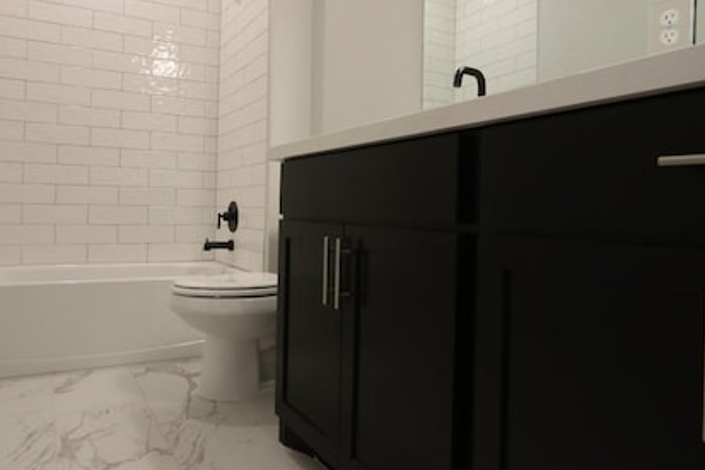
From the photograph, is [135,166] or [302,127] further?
[135,166]

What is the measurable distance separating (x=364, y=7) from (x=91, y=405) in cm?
197

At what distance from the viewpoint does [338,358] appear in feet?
4.06

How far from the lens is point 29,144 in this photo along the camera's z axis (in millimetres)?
2507

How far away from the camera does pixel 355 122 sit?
2256 millimetres

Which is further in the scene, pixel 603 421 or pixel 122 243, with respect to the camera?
pixel 122 243

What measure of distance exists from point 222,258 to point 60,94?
1.26m

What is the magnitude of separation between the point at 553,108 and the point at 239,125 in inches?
84.2

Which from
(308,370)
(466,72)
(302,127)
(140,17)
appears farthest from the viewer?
(140,17)

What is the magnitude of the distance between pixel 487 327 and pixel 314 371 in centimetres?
62

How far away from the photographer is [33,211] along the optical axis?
99.7 inches

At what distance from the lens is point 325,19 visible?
2.17 m

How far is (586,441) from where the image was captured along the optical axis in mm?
714

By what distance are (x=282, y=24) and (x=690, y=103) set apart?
1918mm

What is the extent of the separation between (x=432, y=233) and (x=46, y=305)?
6.22 ft

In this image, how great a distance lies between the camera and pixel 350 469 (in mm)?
1202

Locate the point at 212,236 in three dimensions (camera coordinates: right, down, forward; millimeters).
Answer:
(-853, 7, 2981)

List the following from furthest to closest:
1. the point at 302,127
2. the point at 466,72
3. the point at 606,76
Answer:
the point at 302,127 → the point at 466,72 → the point at 606,76

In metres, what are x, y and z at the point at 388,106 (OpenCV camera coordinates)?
(0.15, -0.58, 2.29)

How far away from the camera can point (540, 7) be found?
2.81 meters

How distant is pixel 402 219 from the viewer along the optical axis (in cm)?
104

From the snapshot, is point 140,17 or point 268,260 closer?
point 268,260

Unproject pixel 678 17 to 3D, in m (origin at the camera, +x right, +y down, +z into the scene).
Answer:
(1.17, -0.79, 1.93)
